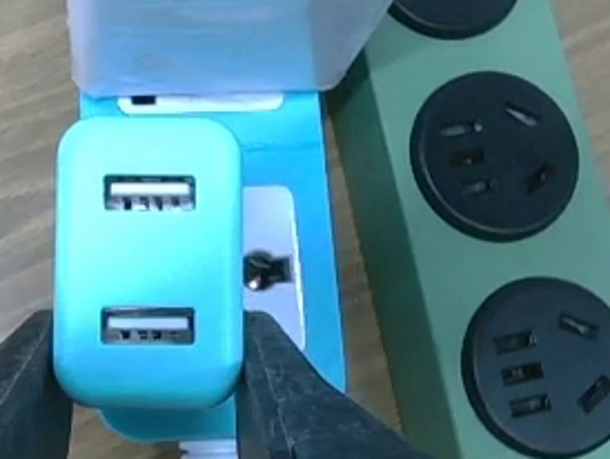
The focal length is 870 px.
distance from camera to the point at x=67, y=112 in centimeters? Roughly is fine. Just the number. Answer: 20
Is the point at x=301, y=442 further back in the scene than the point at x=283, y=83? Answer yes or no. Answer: no
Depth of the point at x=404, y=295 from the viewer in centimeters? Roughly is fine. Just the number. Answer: 19
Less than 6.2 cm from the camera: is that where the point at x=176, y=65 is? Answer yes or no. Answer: no
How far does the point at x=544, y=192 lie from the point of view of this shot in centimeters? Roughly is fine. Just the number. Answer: 19
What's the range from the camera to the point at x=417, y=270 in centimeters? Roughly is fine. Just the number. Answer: 18
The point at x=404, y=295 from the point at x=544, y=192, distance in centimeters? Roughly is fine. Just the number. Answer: 4
